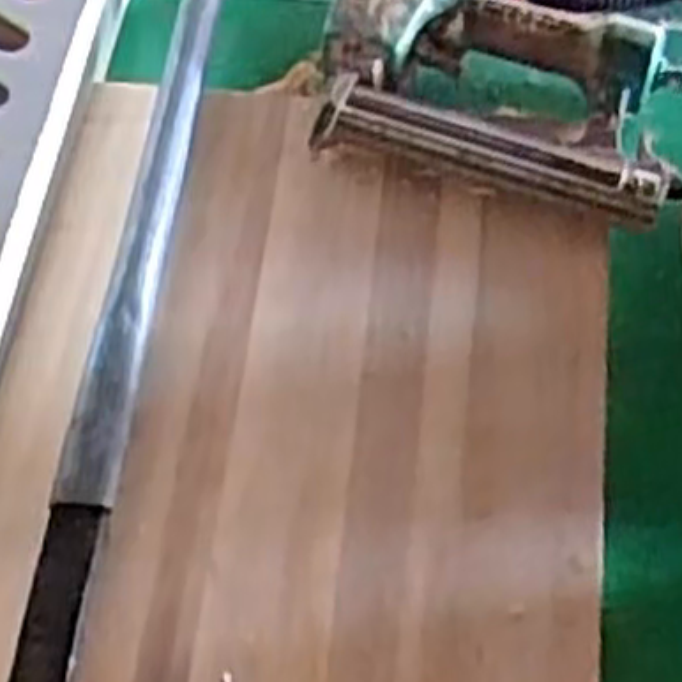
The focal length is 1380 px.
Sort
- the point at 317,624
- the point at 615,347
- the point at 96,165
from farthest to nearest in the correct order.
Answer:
the point at 96,165
the point at 615,347
the point at 317,624

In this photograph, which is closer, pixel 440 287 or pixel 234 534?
pixel 234 534

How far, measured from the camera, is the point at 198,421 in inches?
27.81

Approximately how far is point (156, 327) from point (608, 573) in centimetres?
26.3

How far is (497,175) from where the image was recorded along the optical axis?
0.77 metres

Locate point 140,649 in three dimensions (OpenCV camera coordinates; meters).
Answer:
(-0.090, 0.139, 0.644)

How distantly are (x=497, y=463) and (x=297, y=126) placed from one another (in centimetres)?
24.0

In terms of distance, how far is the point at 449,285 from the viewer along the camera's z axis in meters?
0.74

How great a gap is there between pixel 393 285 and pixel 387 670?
0.21 meters

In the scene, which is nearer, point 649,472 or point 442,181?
point 649,472

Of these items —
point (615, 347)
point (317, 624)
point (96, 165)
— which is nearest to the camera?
point (317, 624)

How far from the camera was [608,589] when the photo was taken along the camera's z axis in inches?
26.85

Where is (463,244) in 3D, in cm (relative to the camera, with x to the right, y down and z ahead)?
(6.8, -5.3, 75.8)

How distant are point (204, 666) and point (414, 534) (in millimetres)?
116

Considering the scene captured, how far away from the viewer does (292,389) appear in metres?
0.72

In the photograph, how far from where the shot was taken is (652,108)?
81.5cm

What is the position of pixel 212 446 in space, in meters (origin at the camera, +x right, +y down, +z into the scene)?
(-0.063, 0.052, 0.699)

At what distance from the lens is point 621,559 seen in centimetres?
68.6

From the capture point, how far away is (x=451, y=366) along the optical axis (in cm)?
72.5

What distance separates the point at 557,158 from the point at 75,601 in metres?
0.35

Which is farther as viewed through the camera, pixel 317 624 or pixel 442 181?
pixel 442 181

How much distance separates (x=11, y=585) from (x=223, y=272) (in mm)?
198

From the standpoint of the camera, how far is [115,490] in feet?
2.24
